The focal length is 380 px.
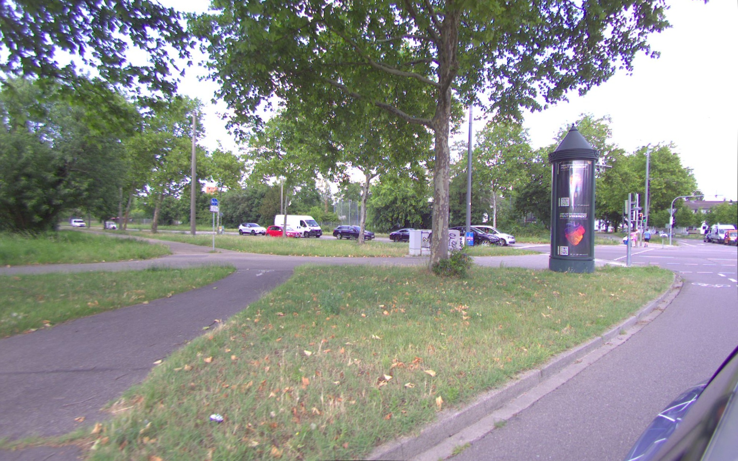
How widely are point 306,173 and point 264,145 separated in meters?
10.4

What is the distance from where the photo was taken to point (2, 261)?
11.7m

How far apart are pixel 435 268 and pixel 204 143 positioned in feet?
138

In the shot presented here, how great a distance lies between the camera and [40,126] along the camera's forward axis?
19.3m

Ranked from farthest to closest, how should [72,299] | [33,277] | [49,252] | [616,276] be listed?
[49,252]
[616,276]
[33,277]
[72,299]

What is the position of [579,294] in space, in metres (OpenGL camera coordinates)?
(4.56, -1.39, -8.09)

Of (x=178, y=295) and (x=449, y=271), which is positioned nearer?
(x=178, y=295)

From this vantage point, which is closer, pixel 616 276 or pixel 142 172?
pixel 616 276

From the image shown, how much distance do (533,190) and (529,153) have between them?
1232cm

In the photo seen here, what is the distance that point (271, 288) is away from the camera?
7547 millimetres

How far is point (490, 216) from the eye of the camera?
184ft

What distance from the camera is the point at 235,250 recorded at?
2192 cm

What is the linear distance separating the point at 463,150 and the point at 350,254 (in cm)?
3749

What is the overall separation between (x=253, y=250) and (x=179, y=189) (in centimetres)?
2327

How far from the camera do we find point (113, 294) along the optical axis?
718cm

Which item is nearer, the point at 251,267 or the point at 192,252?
the point at 251,267

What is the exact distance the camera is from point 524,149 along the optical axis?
42.3m

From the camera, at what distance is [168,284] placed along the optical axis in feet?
26.8

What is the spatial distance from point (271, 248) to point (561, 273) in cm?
1428

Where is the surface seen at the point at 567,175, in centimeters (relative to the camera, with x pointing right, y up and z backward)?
(747, 181, -1405)

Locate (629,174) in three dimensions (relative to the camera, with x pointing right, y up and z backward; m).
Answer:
(30.21, 5.64, -43.49)

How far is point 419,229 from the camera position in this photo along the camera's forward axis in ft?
68.2

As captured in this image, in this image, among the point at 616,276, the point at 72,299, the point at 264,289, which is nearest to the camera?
the point at 72,299
